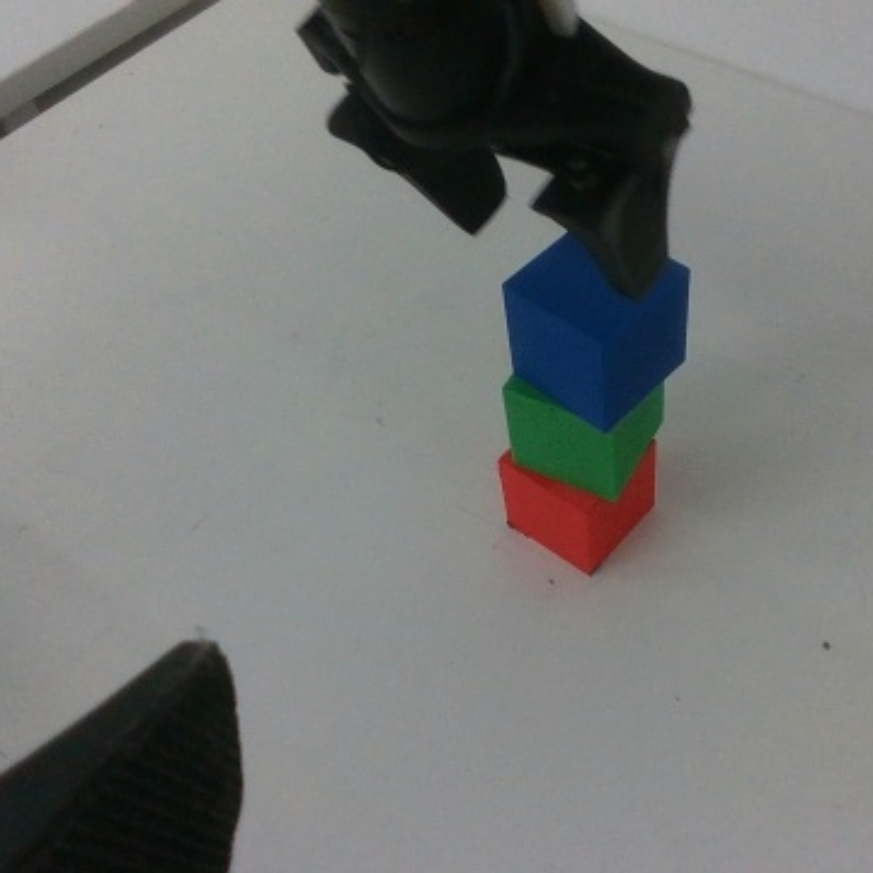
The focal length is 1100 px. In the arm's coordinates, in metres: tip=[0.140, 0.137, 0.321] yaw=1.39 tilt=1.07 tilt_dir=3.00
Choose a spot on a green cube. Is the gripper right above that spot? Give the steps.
Green cube: at (583, 457)
Where the gripper would land: below the image
Gap right in the image ≈ 0.006 m
Gap up in the image ≈ 0.230 m
Image right, in the arm's axes = (cos(yaw), sin(yaw)) = (cos(1.39), sin(1.39)) = (0.180, 0.984)
Image up, in the arm's axes = (-sin(yaw), cos(yaw)) = (-0.984, 0.180)
Move = gap right * image right + gap up * image up = 0.006 * (0.180, 0.984) + 0.230 * (-0.984, 0.180) = (-0.225, 0.047) m
Target = tip + move = (0.140, 0.137) + (-0.225, 0.047) = (-0.085, 0.184) m
Length of the move = sqrt((-0.225)^2 + 0.047^2) = 0.230 m
Lined up (within 0.02 m)? 0.230 >= 0.02, so no
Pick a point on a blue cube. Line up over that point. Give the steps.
Blue cube: at (597, 343)
Where the gripper would land: below the image
Gap right in the image ≈ 0.012 m
Gap up in the image ≈ 0.221 m
Image right, in the arm's axes = (cos(yaw), sin(yaw)) = (cos(1.39), sin(1.39)) = (0.180, 0.984)
Image up, in the arm's axes = (-sin(yaw), cos(yaw)) = (-0.984, 0.180)
Move = gap right * image right + gap up * image up = 0.012 * (0.180, 0.984) + 0.221 * (-0.984, 0.180) = (-0.215, 0.052) m
Target = tip + move = (0.140, 0.137) + (-0.215, 0.052) = (-0.075, 0.189) m
Length of the move = sqrt((-0.215)^2 + 0.052^2) = 0.221 m
Lined up before the move (within 0.02 m)? 0.221 >= 0.02, so no
